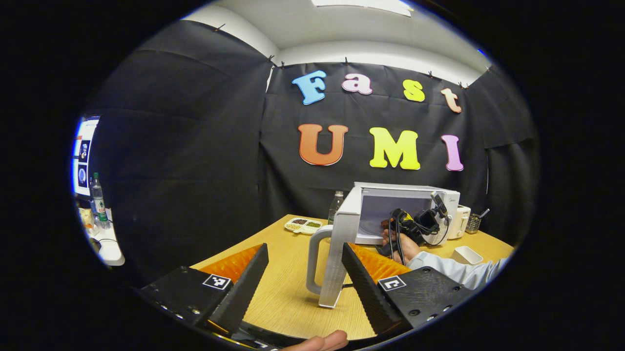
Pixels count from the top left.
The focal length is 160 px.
Give me the range from the camera to the wooden tabletop near (288,287). (in inches) Answer: 9.9 inches
Quick sanity check: the point at (396,166) more than 76 inches out from the camera? (Y/N) Answer: N
Depth of the point at (374,286) from the viewer, in inches? Answer: 2.7 inches
is the point at (376,189) behind the point at (333,88) depth-wise
(Y/N) Answer: N
How far away does the point at (359,180) sit from the point where this was shot, in inches? Answer: 34.5 inches
How far do you reckon the point at (376,189) is from the wooden tabletop near (288,287), in inches? Answer: 15.3 inches
Distance of the point at (279,285) from the lens, in inches? Answer: 10.0 inches
